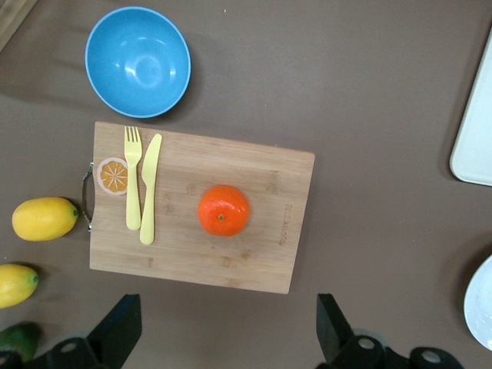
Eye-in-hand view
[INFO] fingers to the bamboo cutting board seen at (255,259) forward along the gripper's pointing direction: 31.2 centimeters.
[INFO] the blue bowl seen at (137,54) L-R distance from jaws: Left by 14.5 centimeters.
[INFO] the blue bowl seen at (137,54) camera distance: 41.1 centimeters.
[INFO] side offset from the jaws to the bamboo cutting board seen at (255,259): Right by 2.1 centimeters.
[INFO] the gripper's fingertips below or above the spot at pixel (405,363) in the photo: Above.
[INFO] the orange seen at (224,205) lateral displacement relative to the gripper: Left by 2.2 centimeters.
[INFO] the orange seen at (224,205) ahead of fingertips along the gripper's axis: 24.4 centimeters.
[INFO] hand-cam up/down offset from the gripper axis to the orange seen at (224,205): Up by 1.7 centimeters.
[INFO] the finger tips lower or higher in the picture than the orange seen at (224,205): Lower.
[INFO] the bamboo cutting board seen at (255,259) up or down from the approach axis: Down.
